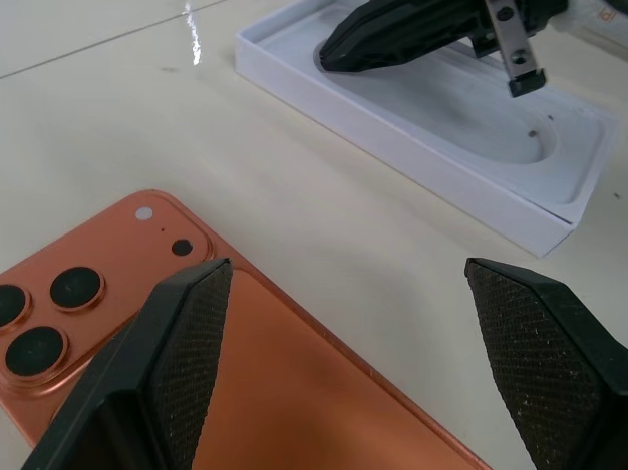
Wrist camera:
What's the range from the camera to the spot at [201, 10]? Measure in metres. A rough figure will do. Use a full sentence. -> Seen from the camera, the spot at [201, 10] lies at a depth of 0.26m.
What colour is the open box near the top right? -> White
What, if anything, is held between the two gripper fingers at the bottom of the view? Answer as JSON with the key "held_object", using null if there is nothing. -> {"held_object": null}
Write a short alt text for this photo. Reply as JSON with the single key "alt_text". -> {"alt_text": "An orange phone lying face down and an open white box on a pale tabletop, seen between two black gripper fingers, with another black gripper reaching into the box."}
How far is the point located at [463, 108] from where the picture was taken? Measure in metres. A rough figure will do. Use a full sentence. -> In this image, the depth of the point located at [463, 108] is roughly 0.22m.
